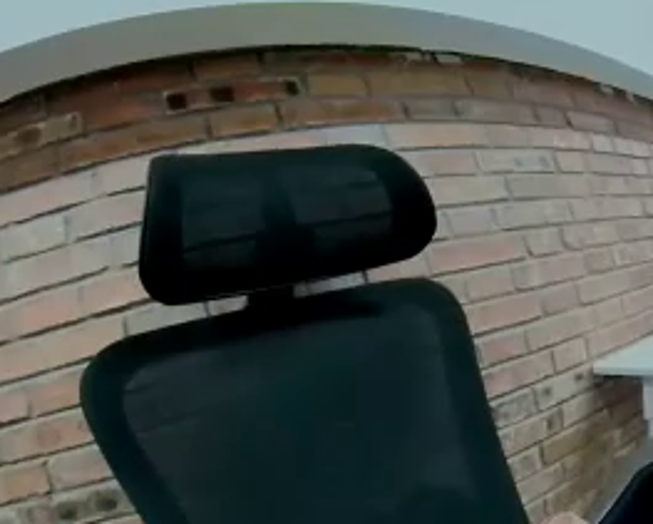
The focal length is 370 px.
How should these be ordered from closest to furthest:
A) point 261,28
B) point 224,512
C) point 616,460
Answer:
1. point 224,512
2. point 261,28
3. point 616,460

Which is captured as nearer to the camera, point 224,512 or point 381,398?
point 224,512

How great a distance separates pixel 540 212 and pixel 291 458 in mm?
873

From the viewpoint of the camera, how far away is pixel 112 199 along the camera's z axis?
1.906 ft

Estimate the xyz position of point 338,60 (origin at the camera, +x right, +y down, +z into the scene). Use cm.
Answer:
(3.3, -43.0, 80.2)

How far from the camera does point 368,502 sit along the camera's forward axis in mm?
435

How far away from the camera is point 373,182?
51.3 cm

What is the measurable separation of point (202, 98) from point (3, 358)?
571 mm

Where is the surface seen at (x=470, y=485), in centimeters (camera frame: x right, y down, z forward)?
(23.5, 33.0, 49.8)

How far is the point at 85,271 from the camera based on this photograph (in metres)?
0.541

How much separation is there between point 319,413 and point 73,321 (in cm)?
41.4

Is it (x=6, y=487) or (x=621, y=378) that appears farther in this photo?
(x=621, y=378)

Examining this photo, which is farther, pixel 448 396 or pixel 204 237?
pixel 448 396

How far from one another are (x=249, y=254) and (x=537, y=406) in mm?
782

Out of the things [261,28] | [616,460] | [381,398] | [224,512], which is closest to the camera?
[224,512]

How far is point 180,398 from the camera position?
1.307ft

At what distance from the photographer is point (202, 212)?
0.409 m

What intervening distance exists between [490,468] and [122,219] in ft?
2.394

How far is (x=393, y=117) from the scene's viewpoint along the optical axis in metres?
0.816

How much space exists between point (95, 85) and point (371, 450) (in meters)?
0.783

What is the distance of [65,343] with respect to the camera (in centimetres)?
50.0

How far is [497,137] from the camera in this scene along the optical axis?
941 millimetres

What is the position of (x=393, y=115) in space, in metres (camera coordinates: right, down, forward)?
(0.143, -0.313, 0.818)
